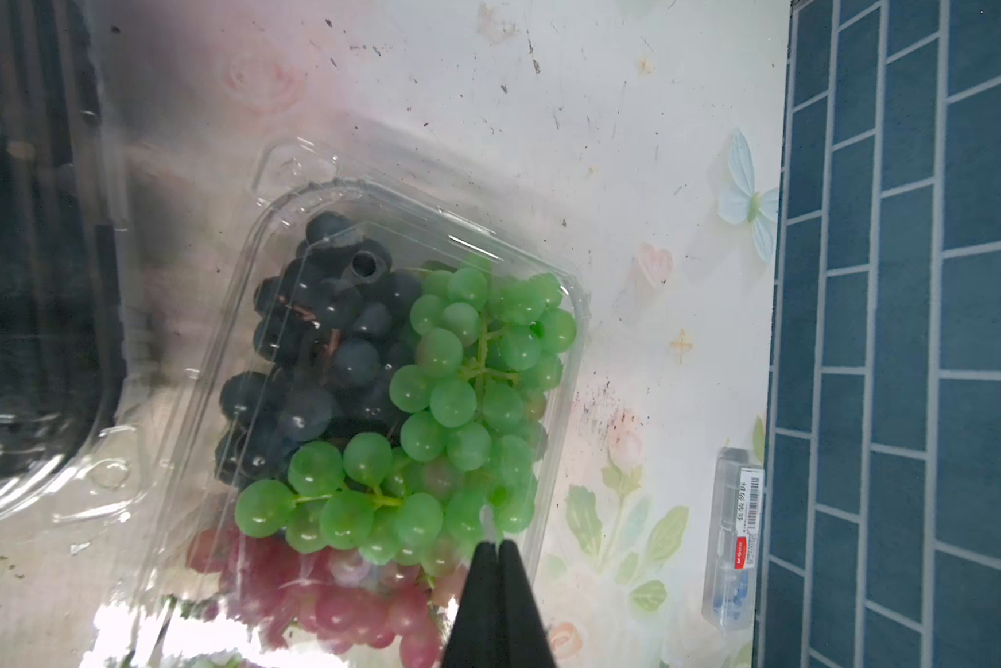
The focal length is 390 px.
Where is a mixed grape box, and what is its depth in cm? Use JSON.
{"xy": [396, 397], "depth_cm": 15.0}
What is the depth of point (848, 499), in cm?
34.5
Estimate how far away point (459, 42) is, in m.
0.249
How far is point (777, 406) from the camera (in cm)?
41.3
